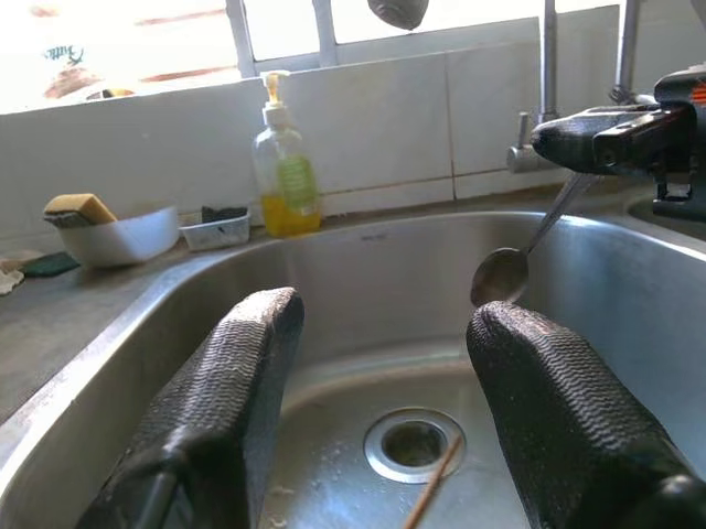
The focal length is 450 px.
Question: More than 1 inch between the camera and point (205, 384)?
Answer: yes

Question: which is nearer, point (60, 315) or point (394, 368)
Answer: point (60, 315)

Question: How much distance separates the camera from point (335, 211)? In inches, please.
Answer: 23.2 inches

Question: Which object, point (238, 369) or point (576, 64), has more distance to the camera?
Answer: point (576, 64)

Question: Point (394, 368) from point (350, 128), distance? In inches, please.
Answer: 12.0 inches

